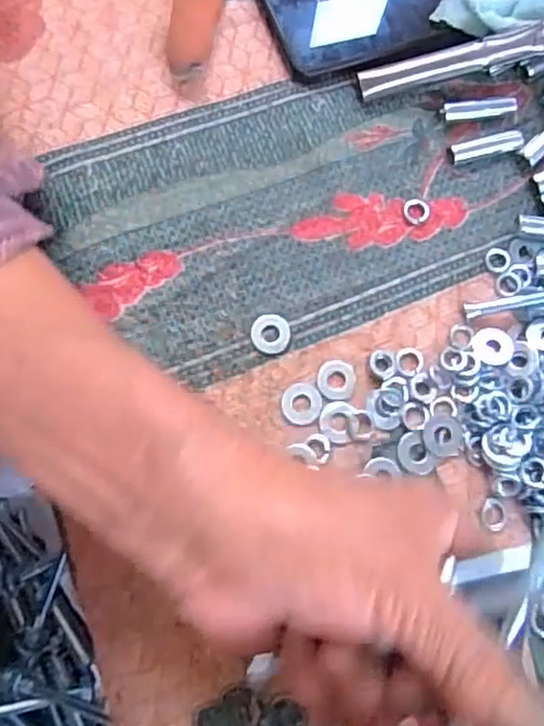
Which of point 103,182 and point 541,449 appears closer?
point 541,449

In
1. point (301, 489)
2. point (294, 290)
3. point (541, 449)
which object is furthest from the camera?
point (294, 290)

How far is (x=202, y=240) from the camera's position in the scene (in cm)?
32.1

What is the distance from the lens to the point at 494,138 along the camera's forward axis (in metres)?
0.331

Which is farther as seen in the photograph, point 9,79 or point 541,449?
point 9,79

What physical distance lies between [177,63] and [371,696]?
288mm

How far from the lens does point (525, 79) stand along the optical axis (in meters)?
0.339

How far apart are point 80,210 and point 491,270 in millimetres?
208

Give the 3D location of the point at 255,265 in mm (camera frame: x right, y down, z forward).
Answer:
(-7, -50, 319)

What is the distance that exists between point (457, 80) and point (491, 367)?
0.166m

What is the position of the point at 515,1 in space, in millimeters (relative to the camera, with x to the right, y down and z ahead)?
(137, -204, 322)

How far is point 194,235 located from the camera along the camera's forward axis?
0.321 metres

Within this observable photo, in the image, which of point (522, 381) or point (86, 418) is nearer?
point (86, 418)

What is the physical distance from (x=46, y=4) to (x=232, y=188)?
0.155 metres

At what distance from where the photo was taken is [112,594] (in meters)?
0.308

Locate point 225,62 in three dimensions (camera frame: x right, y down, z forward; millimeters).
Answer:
(-26, -166, 337)

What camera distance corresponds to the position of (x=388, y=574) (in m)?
0.209

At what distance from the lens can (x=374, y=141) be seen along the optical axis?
33.2 centimetres

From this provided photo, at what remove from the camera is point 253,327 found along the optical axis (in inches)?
12.31

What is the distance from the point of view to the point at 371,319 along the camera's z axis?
0.317 meters

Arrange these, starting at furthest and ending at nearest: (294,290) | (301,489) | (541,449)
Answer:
(294,290) → (541,449) → (301,489)

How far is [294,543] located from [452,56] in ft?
0.856

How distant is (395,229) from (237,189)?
0.277 ft
